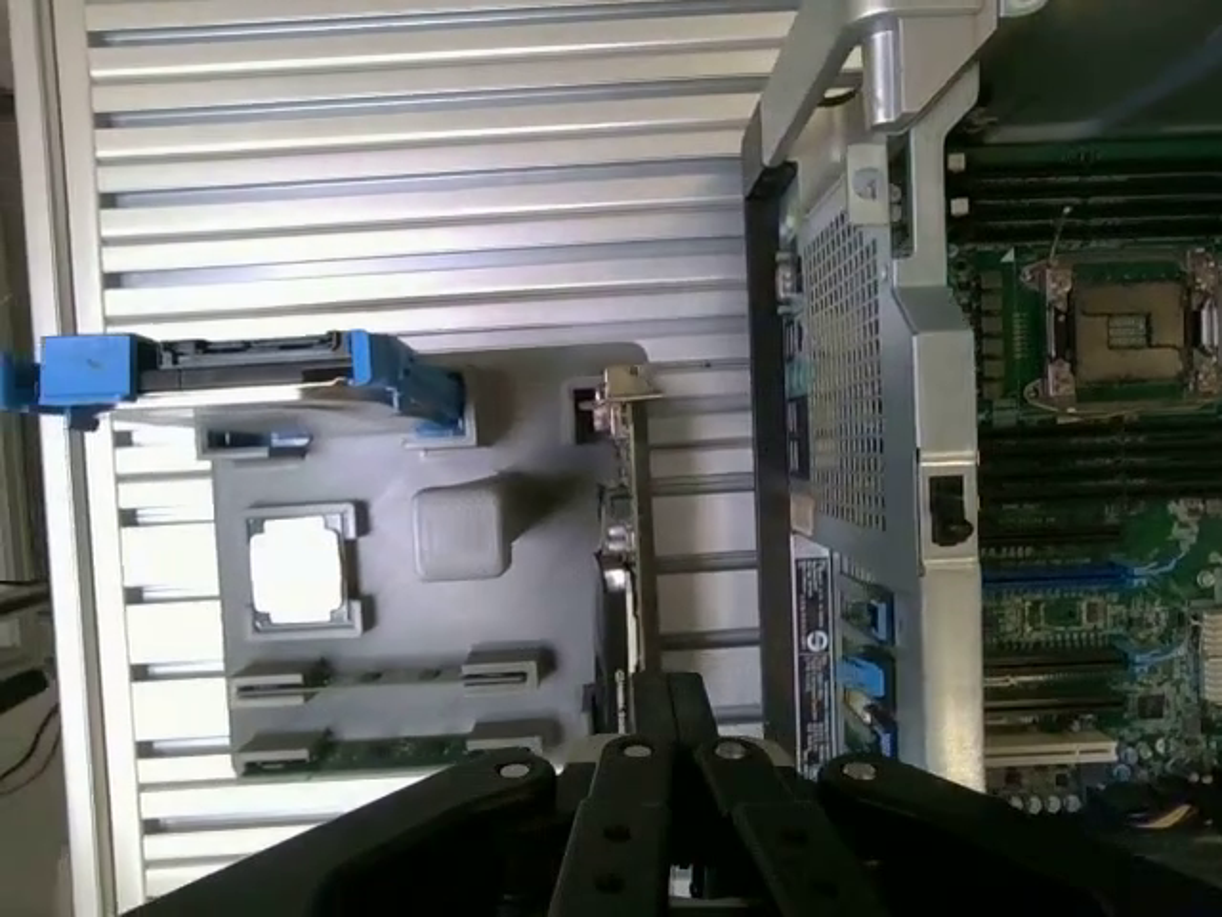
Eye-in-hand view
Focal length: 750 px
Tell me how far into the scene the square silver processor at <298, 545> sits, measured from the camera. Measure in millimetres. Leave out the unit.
360
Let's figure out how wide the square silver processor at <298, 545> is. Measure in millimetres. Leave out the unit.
47
